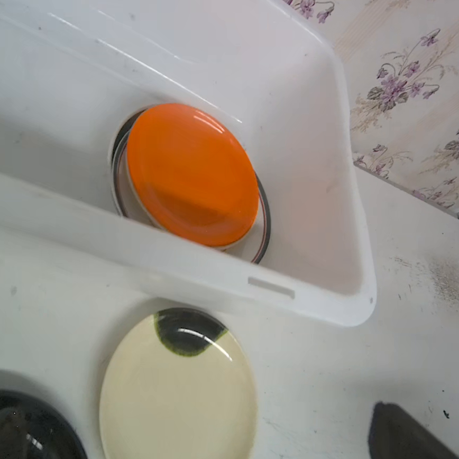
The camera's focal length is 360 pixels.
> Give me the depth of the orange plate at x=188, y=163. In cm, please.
Approximately 37.9cm.
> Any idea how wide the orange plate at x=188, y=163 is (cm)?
Approximately 15.0cm.
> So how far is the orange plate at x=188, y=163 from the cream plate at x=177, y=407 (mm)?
Approximately 221mm.
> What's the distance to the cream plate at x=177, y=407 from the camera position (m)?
Approximately 0.313m.
